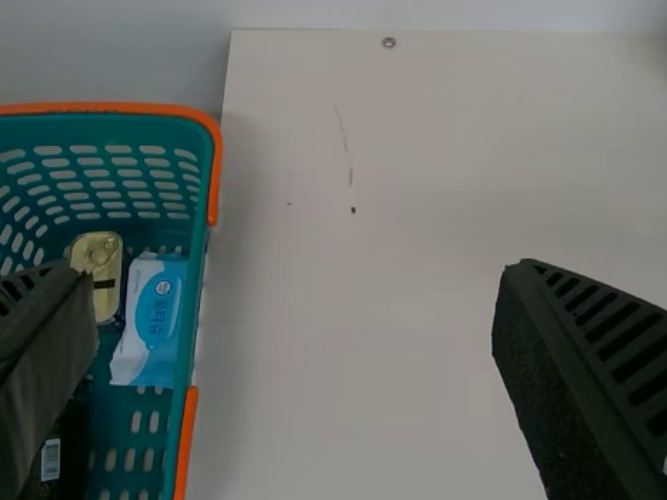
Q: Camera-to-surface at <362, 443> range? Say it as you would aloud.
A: seventeen inches
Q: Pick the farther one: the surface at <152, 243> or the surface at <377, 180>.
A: the surface at <152, 243>
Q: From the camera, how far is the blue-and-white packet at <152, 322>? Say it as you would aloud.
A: twenty-two inches
